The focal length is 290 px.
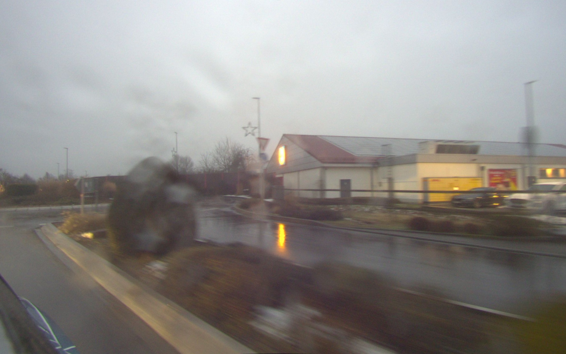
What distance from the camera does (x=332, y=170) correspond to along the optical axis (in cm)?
2802

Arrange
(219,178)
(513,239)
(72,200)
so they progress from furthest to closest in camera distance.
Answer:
(219,178)
(72,200)
(513,239)

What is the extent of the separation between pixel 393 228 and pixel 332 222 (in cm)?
216

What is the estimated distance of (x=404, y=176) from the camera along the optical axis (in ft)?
83.1

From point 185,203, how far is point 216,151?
64.9m

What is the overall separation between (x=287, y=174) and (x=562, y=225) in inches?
1252

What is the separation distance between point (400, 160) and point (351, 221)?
17.0 m

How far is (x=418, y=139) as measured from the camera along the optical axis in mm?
26427

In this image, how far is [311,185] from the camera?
1193 inches

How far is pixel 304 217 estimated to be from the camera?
1178 cm

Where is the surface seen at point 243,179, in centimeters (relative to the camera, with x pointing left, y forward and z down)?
(423, 3520, 36)

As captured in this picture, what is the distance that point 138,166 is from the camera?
574 cm

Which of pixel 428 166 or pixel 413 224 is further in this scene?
pixel 428 166

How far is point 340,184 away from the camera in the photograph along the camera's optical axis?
92.3 feet

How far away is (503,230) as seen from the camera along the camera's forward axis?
774cm

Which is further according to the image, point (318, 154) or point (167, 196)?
point (318, 154)

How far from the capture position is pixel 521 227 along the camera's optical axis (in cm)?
740

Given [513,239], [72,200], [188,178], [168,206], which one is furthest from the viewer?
[72,200]

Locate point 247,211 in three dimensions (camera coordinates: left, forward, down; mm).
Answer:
(1603, 15308, 1775)

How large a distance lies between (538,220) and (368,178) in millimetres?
21915

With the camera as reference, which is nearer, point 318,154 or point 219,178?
point 318,154

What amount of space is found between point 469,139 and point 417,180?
792 centimetres

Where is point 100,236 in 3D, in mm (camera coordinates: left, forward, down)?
(5182, 8548, 1698)
